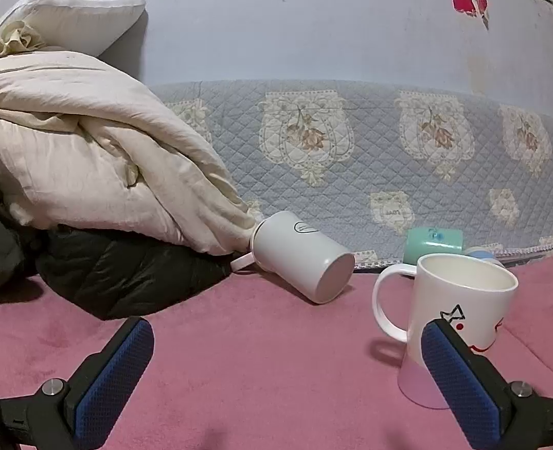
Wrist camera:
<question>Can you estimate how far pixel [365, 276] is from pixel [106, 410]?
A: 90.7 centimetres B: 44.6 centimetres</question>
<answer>B: 44.6 centimetres</answer>
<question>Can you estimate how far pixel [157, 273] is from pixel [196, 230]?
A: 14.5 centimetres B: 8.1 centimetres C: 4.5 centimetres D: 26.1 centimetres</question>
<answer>B: 8.1 centimetres</answer>
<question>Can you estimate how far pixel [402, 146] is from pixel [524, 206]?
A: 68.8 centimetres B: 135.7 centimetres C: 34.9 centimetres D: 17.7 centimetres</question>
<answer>C: 34.9 centimetres</answer>
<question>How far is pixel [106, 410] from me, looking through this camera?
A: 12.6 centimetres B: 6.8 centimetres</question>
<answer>B: 6.8 centimetres</answer>
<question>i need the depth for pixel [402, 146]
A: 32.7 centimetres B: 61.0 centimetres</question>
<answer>B: 61.0 centimetres</answer>
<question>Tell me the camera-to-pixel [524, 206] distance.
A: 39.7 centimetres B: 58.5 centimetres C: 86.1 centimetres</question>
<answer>B: 58.5 centimetres</answer>
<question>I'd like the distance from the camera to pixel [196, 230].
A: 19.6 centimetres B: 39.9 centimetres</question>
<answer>B: 39.9 centimetres</answer>
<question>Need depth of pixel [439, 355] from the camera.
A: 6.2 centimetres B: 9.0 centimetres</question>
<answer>B: 9.0 centimetres</answer>
